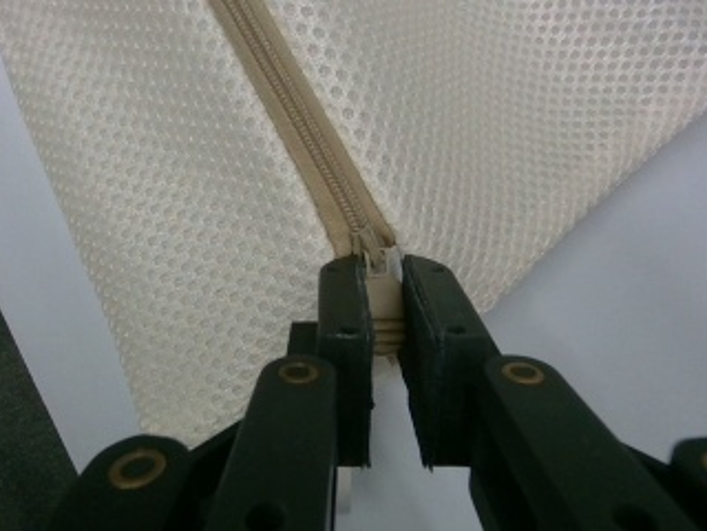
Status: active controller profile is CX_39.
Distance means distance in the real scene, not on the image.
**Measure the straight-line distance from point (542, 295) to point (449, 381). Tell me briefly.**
I'd say 94 millimeters.

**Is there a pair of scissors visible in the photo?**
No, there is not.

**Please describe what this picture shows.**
A black two-fingered gripper is positioned at the beige pull of a zipper on an off-white mesh fabric item, which lies on a pale, smooth surface.

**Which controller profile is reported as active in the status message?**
CX_39

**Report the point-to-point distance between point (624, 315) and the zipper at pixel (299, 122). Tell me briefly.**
About 120 millimeters.

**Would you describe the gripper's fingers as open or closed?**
Nearly closed, around a zipper pull.

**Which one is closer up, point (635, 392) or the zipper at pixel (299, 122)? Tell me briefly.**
Should be the zipper at pixel (299, 122).

